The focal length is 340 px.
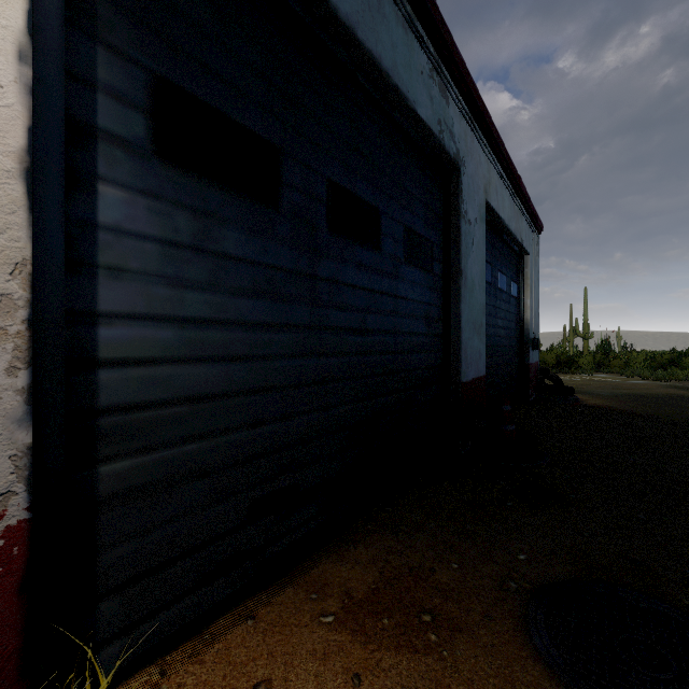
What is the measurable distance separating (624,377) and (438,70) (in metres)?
24.4

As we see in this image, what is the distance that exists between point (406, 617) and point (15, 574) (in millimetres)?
1520

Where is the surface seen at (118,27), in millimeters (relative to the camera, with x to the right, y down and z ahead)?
(-826, -1161, 1262)

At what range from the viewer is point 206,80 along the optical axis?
1541mm

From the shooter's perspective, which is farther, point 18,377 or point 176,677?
point 176,677

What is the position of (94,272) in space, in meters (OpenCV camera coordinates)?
(-0.87, -0.25, 1.20)

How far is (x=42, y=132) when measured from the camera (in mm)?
1046

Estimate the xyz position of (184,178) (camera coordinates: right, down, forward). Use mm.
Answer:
(-678, -705, 1461)

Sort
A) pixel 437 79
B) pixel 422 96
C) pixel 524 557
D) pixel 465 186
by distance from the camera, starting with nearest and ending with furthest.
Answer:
pixel 524 557 < pixel 422 96 < pixel 437 79 < pixel 465 186

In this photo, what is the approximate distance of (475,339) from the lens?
427 centimetres

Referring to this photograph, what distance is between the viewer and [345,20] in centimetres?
209

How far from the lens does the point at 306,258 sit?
206 cm

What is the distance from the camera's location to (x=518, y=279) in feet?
24.2

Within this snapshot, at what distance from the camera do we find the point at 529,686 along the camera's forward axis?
1.30 m

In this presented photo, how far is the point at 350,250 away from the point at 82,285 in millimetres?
1633

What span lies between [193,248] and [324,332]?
3.11 feet

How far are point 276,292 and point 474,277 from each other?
3.12m

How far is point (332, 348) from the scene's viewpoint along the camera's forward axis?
2.26 m

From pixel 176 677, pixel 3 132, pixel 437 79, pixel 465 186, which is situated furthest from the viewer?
pixel 465 186

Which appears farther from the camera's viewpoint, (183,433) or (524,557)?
(524,557)

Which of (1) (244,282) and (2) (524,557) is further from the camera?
(2) (524,557)

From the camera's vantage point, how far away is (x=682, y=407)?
7.91 meters

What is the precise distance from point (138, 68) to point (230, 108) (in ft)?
1.37
